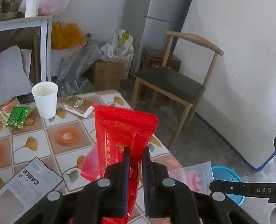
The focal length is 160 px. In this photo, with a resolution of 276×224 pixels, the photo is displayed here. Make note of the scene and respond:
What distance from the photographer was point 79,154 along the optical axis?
0.327 m

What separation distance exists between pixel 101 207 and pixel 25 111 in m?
0.402

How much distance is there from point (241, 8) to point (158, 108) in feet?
3.957

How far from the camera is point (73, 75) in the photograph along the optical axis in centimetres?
119.0

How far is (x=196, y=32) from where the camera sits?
1.422 meters

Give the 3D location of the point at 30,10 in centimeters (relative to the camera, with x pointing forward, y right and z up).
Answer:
(49.6, -48.5, 46.0)

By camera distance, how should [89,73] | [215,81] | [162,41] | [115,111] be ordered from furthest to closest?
[162,41], [89,73], [215,81], [115,111]

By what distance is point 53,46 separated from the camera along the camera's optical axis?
4.463 feet

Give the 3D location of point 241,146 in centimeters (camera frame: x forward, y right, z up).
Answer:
(112.2, 85.7, -28.1)

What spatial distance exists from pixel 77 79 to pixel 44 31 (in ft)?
1.932

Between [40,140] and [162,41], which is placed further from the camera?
[162,41]

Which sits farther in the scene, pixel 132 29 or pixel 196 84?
pixel 132 29

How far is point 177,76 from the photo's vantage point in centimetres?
106.2

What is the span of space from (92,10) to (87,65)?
953 mm

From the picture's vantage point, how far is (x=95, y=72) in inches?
55.19

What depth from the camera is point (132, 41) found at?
158.8cm

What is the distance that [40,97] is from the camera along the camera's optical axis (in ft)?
1.123

